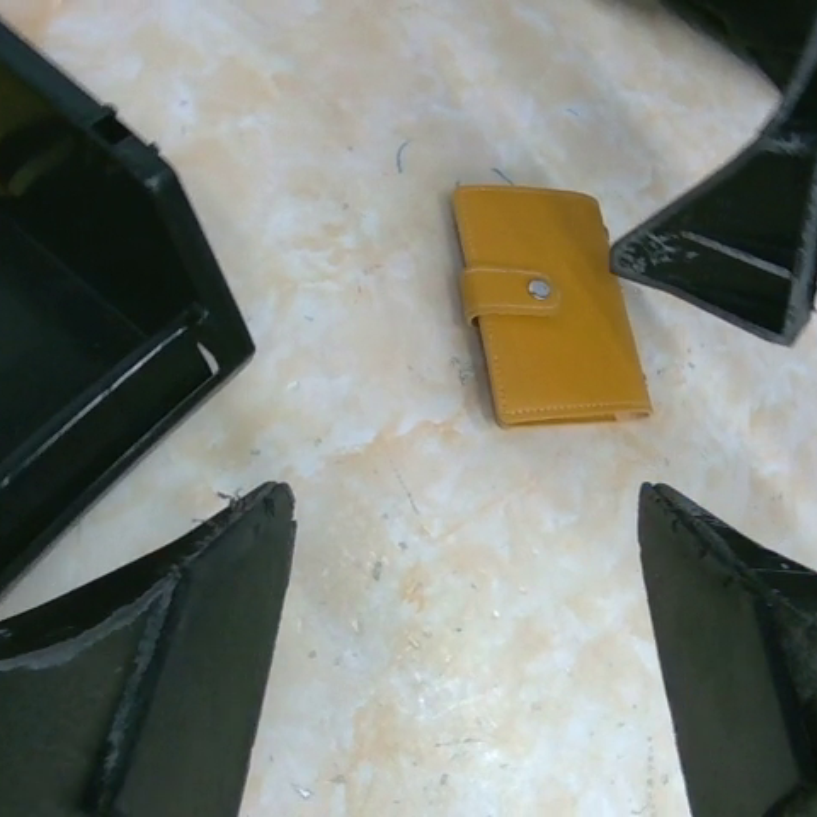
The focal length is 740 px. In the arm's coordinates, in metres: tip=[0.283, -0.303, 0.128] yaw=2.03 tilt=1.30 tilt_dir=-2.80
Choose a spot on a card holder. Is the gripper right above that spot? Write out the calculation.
Card holder: pixel (543, 305)
Going straight down, the gripper lands at: (327, 591)
Gap right in the image: about 0.074 m
Gap up in the image: about 0.116 m
Image right, in the arm's axes = (cos(yaw), sin(yaw)) = (cos(2.03), sin(2.03)) = (-0.443, 0.896)
Image up, in the arm's axes = (-sin(yaw), cos(yaw)) = (-0.896, -0.443)
Move = gap right * image right + gap up * image up = 0.074 * (-0.443, 0.896) + 0.116 * (-0.896, -0.443) = (-0.137, 0.015) m
Goal = tip + move = (0.283, -0.303) + (-0.137, 0.015) = (0.146, -0.288) m
Length of the move = sqrt((-0.137)^2 + 0.015^2) = 0.138 m
Lined up (within 0.02 m)? 0.138 >= 0.02, so no
